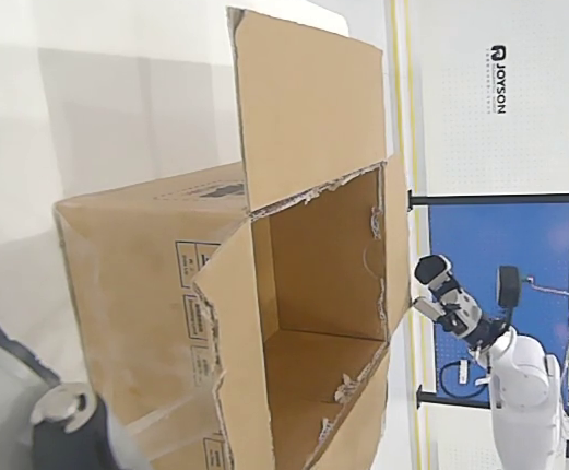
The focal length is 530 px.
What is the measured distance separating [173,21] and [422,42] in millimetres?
2991

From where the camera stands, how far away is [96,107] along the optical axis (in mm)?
437

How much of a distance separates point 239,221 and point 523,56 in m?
3.083

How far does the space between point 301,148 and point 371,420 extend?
14.03 inches

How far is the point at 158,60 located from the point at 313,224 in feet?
0.835

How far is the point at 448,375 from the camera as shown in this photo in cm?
366.5

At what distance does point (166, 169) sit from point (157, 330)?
0.178m

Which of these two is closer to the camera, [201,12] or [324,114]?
[324,114]

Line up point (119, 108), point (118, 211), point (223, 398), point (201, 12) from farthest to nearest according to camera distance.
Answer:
point (201, 12) → point (119, 108) → point (118, 211) → point (223, 398)

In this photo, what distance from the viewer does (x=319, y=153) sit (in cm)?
40.2

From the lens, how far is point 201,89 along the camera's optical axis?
0.552 m

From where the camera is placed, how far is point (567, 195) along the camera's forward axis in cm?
293.0

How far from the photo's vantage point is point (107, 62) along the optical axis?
0.446m

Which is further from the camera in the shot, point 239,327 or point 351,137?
point 351,137

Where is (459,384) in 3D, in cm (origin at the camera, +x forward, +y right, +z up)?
(363.5, 126.1, -108.9)

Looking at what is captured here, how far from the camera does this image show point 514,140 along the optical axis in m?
3.005

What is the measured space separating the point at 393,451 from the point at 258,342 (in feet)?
11.495

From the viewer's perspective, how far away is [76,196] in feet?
1.376

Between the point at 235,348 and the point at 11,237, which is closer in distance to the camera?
the point at 235,348

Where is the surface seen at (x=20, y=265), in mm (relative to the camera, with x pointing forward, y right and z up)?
(385, -178, -21)

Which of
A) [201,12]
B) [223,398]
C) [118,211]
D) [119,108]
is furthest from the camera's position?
[201,12]

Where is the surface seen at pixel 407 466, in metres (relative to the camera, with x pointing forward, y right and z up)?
(3.722, 0.901, -1.718)

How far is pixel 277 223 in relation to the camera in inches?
26.31
